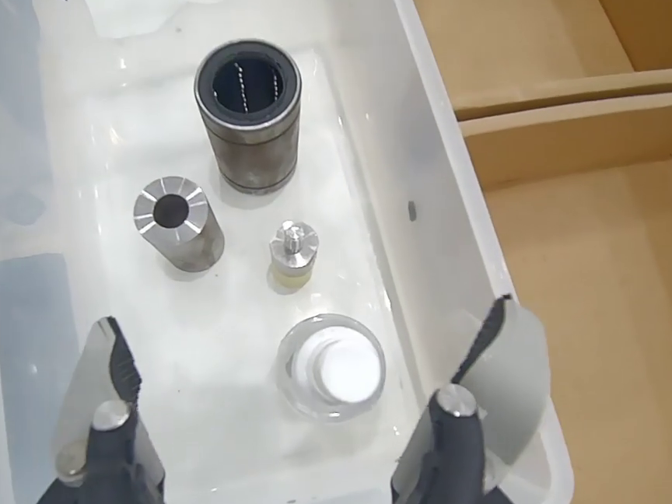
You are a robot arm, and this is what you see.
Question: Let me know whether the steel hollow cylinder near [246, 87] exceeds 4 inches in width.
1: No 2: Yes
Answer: 1

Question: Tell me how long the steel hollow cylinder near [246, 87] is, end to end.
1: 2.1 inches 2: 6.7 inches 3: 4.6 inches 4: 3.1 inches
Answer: 4

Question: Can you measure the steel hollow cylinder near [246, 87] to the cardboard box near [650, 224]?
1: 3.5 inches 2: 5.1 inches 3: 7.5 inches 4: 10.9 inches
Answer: 4

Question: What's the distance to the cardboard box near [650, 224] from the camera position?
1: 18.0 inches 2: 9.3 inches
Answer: 2

